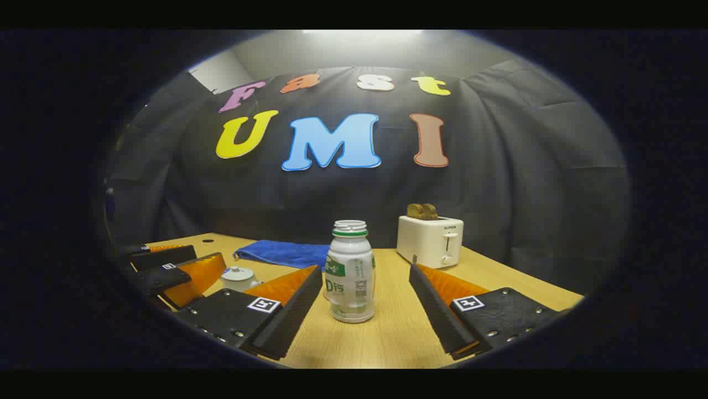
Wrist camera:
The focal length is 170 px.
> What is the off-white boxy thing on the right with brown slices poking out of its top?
It is a toaster with bread in it.
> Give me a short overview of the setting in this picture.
A light wooden table holds a few household items, seen through a wide fisheye lens with black and orange gripper fingers at the bottom. Behind the table hangs a dark cloth with large colourful letters spelling "Fast UMI".
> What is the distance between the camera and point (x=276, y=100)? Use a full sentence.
Point (x=276, y=100) sits 54.0 cm from the camera.
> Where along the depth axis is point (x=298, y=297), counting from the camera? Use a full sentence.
The scene depth at point (x=298, y=297) is 8.8 cm.
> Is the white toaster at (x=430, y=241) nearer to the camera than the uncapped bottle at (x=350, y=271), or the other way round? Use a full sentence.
Of the uncapped bottle at (x=350, y=271) and the white toaster at (x=430, y=241), nearest the camera position is the uncapped bottle.
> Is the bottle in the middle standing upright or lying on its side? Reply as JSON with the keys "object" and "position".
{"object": "bottle", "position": "upright"}
